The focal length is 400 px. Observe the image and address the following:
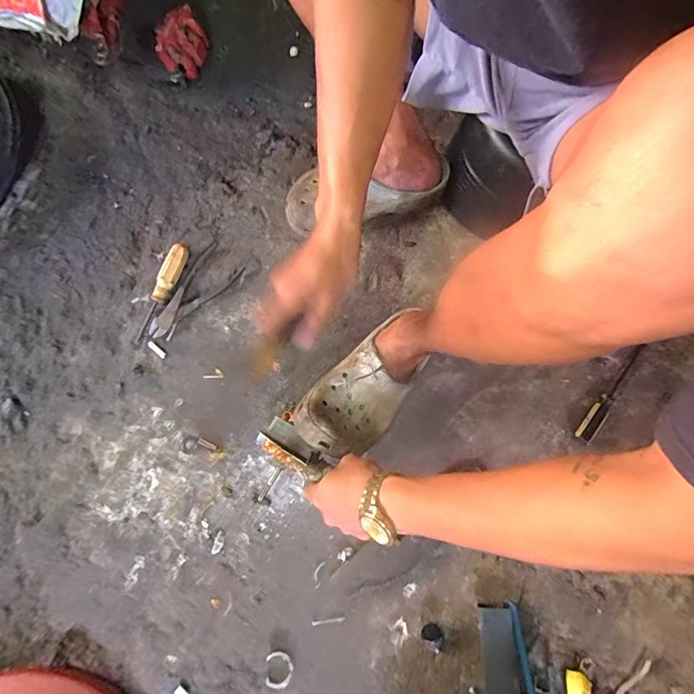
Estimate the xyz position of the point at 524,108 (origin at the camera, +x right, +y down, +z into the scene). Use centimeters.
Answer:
(18.0, -24.2, 41.2)

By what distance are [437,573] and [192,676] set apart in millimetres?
323

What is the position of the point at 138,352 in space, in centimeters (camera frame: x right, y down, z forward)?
(-31.1, 0.8, 60.5)

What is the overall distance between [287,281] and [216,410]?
11.19 inches

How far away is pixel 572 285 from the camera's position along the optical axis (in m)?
0.171

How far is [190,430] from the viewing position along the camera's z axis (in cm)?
58.1

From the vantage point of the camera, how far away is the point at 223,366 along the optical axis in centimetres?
61.3

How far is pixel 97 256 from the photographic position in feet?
2.163

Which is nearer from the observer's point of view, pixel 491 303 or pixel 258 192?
pixel 491 303

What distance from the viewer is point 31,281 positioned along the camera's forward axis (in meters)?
0.640

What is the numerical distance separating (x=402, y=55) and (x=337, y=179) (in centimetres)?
12.3

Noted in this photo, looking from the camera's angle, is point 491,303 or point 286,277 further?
point 286,277

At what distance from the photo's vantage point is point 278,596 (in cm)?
52.0

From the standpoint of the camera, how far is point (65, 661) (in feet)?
1.590

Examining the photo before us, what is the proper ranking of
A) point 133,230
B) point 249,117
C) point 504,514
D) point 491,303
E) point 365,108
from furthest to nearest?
point 249,117
point 133,230
point 365,108
point 504,514
point 491,303

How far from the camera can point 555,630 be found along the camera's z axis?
52.2cm

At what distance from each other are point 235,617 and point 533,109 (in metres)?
0.671

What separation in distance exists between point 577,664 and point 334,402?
44.6 centimetres

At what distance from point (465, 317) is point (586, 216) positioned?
6.12 inches

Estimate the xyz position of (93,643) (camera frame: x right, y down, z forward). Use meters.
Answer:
(-0.310, 0.361, 0.493)

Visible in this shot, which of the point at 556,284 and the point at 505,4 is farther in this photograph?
the point at 505,4

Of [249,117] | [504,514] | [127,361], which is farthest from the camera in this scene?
[249,117]

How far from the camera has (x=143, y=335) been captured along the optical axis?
0.612m
